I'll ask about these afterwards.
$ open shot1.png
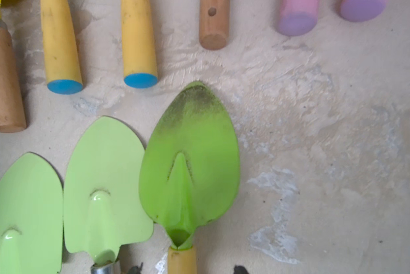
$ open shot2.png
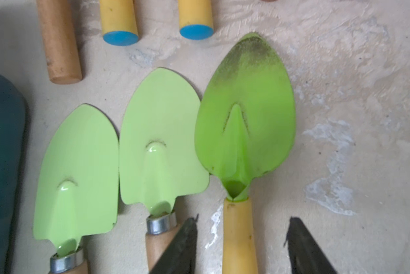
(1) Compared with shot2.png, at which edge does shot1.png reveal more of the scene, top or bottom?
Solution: Top
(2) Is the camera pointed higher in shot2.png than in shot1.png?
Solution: No
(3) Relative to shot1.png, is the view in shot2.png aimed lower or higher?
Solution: Lower
